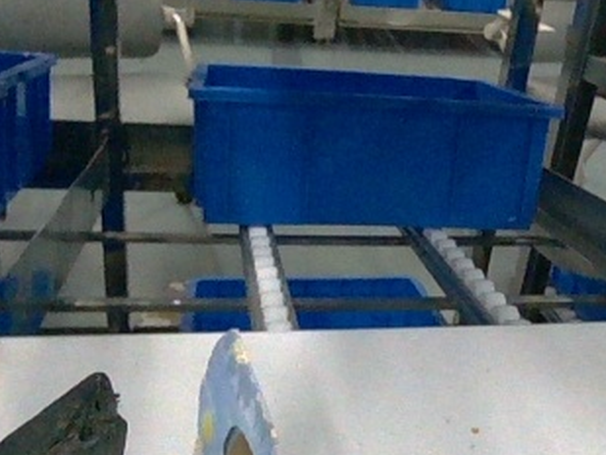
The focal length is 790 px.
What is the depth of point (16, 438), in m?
0.084
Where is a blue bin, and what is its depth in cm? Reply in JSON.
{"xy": [295, 148], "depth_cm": 96.9}
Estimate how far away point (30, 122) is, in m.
1.054
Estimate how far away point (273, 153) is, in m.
0.967
